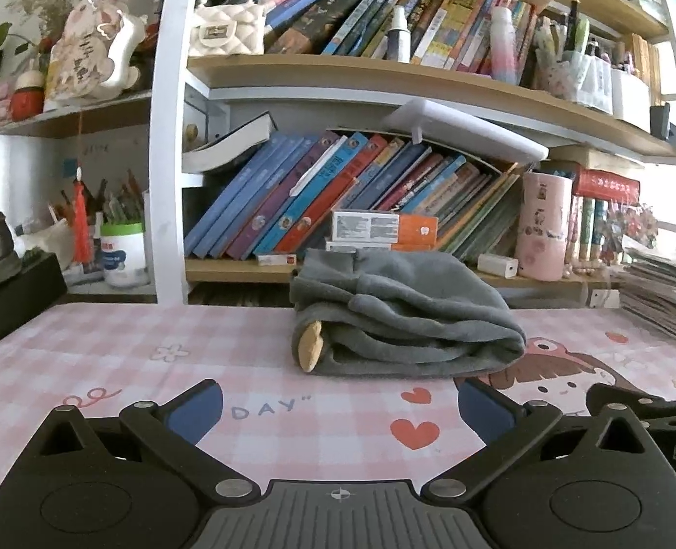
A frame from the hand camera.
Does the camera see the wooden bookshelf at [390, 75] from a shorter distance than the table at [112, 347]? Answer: No.
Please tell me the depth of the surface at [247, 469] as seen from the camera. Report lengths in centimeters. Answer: 18.9 centimeters.
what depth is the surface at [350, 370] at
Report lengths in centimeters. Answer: 29.4 centimeters.
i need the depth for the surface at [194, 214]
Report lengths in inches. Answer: 21.5 inches.
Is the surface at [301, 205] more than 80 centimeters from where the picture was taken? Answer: No.
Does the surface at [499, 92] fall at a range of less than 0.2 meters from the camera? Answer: No.
